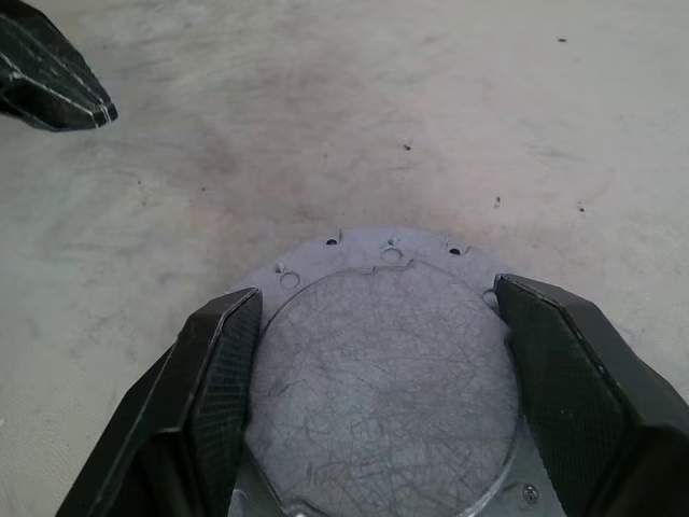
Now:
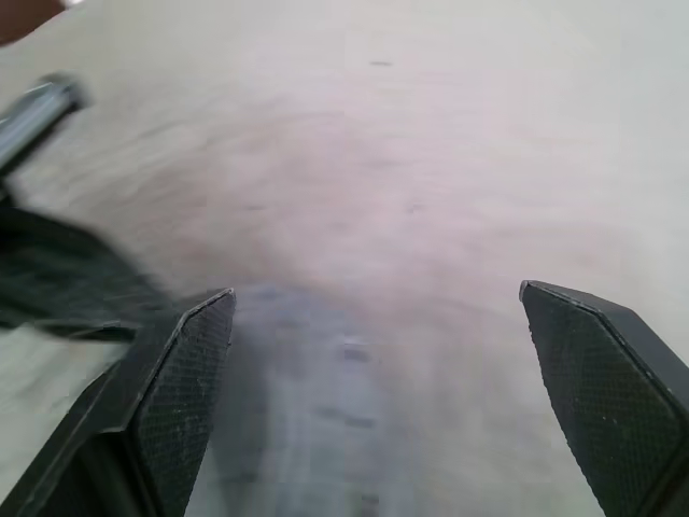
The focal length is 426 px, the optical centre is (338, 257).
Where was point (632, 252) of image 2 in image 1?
out of view
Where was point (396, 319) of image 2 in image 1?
hidden
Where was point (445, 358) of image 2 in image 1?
hidden
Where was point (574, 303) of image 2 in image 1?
on the gripper
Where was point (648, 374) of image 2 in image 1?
on the gripper
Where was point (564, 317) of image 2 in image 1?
on the gripper
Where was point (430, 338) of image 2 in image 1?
hidden
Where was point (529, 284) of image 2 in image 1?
on the gripper
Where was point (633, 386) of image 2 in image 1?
on the gripper
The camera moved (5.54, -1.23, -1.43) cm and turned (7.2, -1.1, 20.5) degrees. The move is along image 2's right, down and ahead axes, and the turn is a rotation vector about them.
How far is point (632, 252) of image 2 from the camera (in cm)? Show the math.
In image 1: out of view, so can't triangulate
Estimated depth ≈ 13.6 cm
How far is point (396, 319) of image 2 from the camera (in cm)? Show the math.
In image 1: hidden, so can't triangulate
Estimated depth ≈ 14.5 cm
